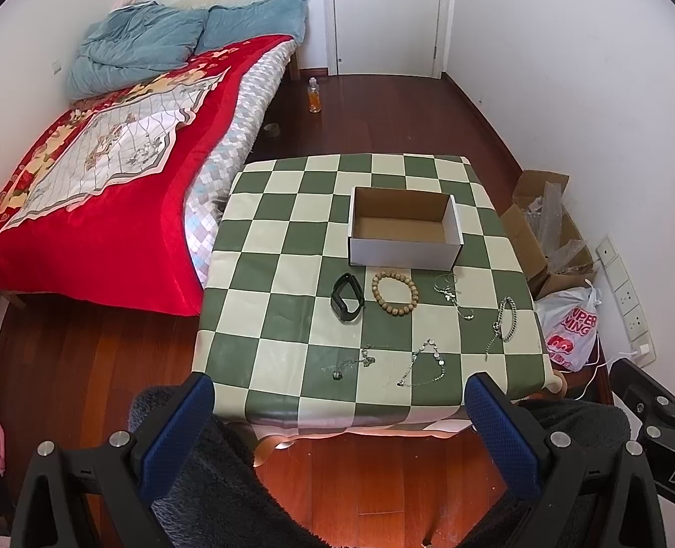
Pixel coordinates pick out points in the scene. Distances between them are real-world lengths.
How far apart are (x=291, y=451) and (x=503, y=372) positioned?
58.7 centimetres

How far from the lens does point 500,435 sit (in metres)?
0.077

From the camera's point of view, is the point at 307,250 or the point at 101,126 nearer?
the point at 307,250

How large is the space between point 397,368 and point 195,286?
49.0 cm

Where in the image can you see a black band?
(348, 297)

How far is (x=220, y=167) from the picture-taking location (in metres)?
0.681

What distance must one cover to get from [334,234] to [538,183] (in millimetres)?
844

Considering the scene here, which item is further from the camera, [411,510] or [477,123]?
[477,123]

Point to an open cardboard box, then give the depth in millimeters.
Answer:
(404, 246), 454 millimeters

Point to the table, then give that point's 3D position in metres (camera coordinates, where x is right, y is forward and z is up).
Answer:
[286, 266], at (-0.086, 0.510, 0.013)

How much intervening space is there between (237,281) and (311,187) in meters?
0.256

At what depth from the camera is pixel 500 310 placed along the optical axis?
17.54 inches

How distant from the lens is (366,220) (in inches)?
22.12

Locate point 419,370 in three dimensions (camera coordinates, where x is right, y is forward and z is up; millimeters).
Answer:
(115, 403, -134)

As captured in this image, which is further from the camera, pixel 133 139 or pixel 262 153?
pixel 262 153

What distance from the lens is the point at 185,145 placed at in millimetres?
677

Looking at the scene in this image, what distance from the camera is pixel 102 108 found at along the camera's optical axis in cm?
113.0

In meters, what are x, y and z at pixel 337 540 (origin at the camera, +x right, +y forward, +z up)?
(0.000, 0.562, -0.683)

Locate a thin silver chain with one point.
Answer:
[453,291]

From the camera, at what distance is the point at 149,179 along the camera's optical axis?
58.5 cm

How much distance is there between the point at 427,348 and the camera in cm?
42.1

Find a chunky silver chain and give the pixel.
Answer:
(505,318)

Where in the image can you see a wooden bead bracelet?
(395, 287)
